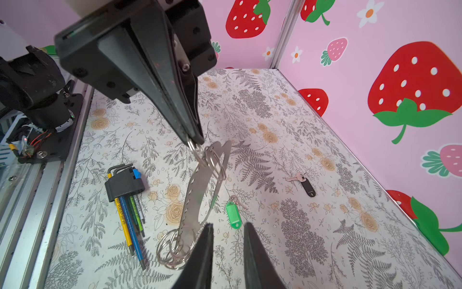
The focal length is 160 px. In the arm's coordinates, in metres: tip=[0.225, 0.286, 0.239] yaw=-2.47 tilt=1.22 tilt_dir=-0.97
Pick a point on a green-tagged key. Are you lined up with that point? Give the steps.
Green-tagged key: at (231, 207)
Spot straight below the gripper: (196, 276)
Error right in the image ≈ 0.058 m
Error up in the image ≈ 0.105 m
Image right, in the arm's axes = (cos(yaw), sin(yaw)) = (cos(-2.47), sin(-2.47)) = (-0.783, -0.622)
Image up, in the arm's axes = (-sin(yaw), cos(yaw)) = (0.622, -0.783)
Move = error right × image right + error up × image up = 0.058 × (-0.783, -0.622) + 0.105 × (0.622, -0.783) = (0.020, -0.118) m
Goal = tip + move = (0.225, 0.286) + (0.020, -0.118) = (0.245, 0.168) m
Length of the move = √(0.020² + (-0.118)²) = 0.120 m
Lined up (within 0.02 m)? 0.120 ≥ 0.02, so no
